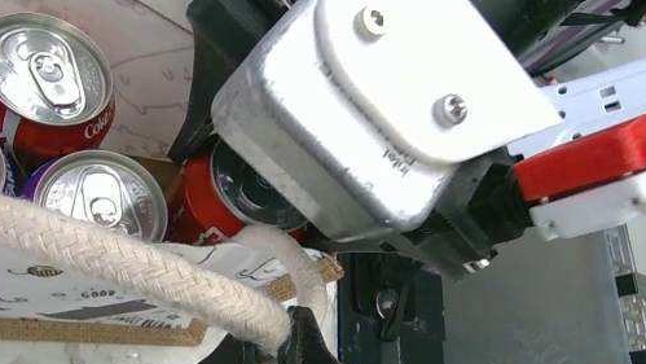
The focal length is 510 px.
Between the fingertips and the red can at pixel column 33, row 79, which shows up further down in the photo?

The fingertips are further down in the photo.

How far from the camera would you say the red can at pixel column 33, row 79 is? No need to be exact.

The camera is 212 mm from the red can at pixel column 33, row 79.

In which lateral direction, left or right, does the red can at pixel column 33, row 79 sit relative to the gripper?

Going by the photo, left.

